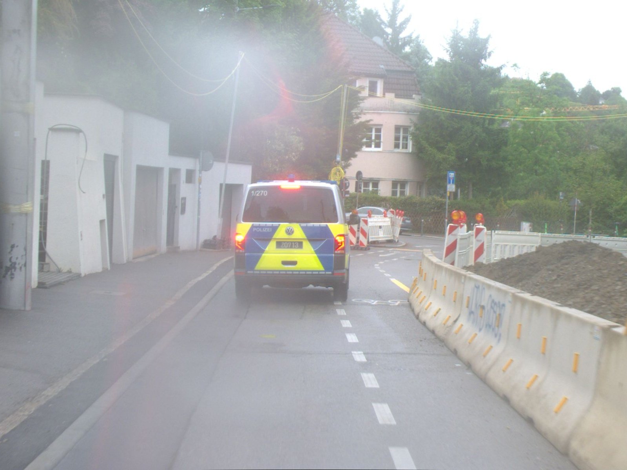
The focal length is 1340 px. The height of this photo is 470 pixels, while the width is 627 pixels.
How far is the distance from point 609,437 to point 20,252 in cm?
1064

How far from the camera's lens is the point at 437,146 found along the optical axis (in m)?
75.5

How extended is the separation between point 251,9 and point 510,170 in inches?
1178

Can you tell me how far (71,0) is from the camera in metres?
37.4

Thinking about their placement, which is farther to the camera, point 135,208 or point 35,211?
point 135,208

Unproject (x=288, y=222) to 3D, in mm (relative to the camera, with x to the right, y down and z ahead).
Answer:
(-391, -189, 20835)

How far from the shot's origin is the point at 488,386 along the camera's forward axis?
37.6ft

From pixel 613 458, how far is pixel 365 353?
6781mm

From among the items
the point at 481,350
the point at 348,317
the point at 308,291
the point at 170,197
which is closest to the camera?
the point at 481,350

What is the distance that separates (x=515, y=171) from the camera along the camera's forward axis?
75770mm

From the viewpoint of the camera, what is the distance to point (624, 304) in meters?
10.8

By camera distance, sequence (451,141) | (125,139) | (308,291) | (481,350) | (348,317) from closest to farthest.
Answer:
1. (481,350)
2. (348,317)
3. (308,291)
4. (125,139)
5. (451,141)

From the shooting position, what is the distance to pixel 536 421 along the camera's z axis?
9485 mm

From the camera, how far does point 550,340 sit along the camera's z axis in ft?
33.6

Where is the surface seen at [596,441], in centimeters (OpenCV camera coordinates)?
(168, 122, 800)

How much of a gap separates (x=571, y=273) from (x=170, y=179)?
22.3 metres

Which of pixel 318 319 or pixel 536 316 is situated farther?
pixel 318 319

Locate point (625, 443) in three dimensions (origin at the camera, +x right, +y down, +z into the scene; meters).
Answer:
(1.73, 1.15, 7.46)

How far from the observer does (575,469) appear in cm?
824

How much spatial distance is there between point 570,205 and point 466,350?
6165 centimetres

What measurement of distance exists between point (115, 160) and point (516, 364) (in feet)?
58.6

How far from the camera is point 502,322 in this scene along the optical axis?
506 inches

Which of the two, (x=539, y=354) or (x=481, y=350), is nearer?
(x=539, y=354)
